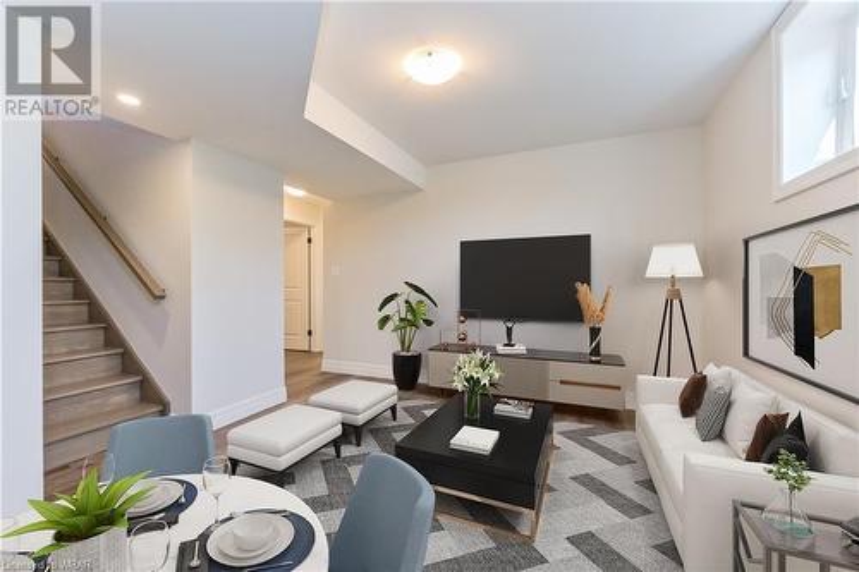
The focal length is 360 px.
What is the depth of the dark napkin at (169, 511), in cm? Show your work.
Opposite edges: (175, 478), (129, 532)
Real size ≈ 20.7 cm
Apparent size = √((175 − 129)² + (532 − 478)²) = 71 px
Depth = focal length × real size ÷ apparent size = 360 × 20.7 ÷ 71 = 105.0 cm
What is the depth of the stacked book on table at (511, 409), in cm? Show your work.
Opposite edges: (494, 406), (532, 411)
Real size ≈ 28.0 cm
Apparent size = √((532 − 494)² + (411 − 406)²) = 38 px
Depth = focal length × real size ÷ apparent size = 360 × 28.0 ÷ 38 = 265.3 cm
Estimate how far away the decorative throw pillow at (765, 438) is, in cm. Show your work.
Opposite edges: (782, 412), (746, 461)
Real size ≈ 27.1 cm
Apparent size = √((782 − 746)² + (461 − 412)²) = 61 px
Depth = focal length × real size ÷ apparent size = 360 × 27.1 ÷ 61 = 159.9 cm
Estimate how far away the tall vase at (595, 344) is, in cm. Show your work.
Opposite edges: (595, 325), (595, 362)
Real size ≈ 36.9 cm
Apparent size = 362 − 325 = 37 px
Depth = focal length × real size ÷ apparent size = 360 × 36.9 ÷ 37 = 359.0 cm
